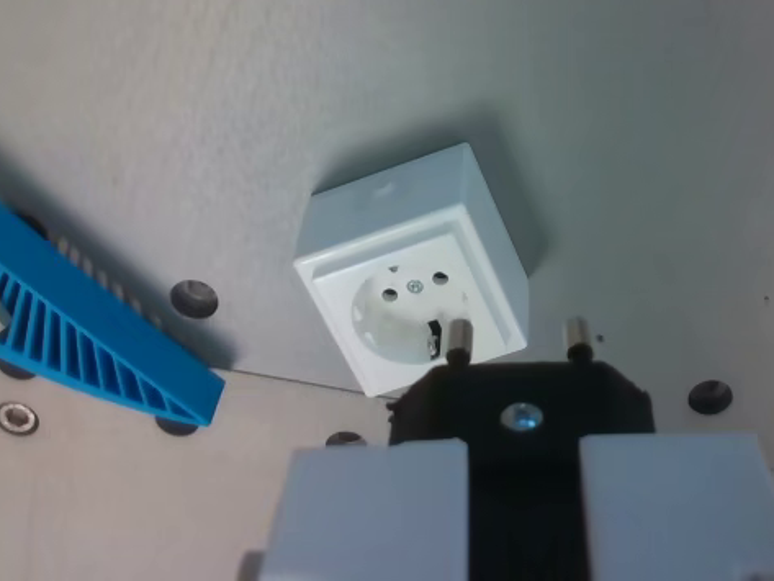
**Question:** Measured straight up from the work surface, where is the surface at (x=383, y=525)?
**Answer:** Its height is 246mm.

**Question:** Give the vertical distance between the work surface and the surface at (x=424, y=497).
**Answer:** Its height is 242mm.

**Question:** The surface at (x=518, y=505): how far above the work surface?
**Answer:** Its height is 240mm.

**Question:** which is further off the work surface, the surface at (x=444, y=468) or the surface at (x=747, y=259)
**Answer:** It's the surface at (x=444, y=468).

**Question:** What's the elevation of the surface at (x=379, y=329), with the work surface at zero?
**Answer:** Its height is 39mm.

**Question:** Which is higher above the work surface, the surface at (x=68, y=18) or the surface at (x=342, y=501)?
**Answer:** The surface at (x=342, y=501) is higher.

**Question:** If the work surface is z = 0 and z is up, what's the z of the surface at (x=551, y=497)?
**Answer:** Its height is 239mm.

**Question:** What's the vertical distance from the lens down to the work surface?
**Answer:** It's 318mm up.

